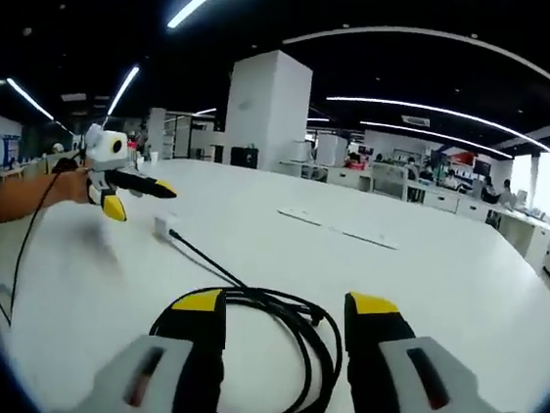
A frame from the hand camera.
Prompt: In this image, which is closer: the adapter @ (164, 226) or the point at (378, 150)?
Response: The adapter @ (164, 226), it seems.

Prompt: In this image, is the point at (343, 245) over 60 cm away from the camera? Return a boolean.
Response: false

